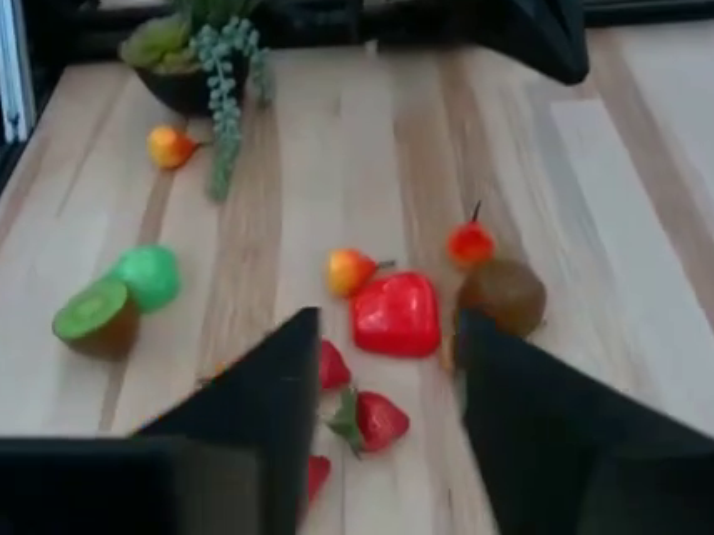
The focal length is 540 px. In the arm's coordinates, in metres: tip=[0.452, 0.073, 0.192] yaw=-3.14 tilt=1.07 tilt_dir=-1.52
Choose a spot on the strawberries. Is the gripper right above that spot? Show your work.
Strawberries: pixel (371, 419)
Where the gripper would land: below the image
Offset right in the image ~ -0.008 m
Offset up in the image ~ 0.051 m
Image right, in the arm's axes = (cos(yaw), sin(yaw)) = (cos(-3.14), sin(-3.14)) = (-1.000, -0.002)
Image up, in the arm's axes = (-sin(yaw), cos(yaw)) = (0.002, -1.000)
Move = offset right * image right + offset up * image up = -0.008 * (-1.000, -0.002) + 0.051 * (0.002, -1.000) = (0.008, -0.051) m
New position = tip + move = (0.452, 0.073) + (0.008, -0.051) = (0.460, 0.022) m
Distance to move = sqrt(0.008**2 + (-0.051)**2) = 0.052 m
Lined up (within 0.02 m)? 0.052 >= 0.02, so no
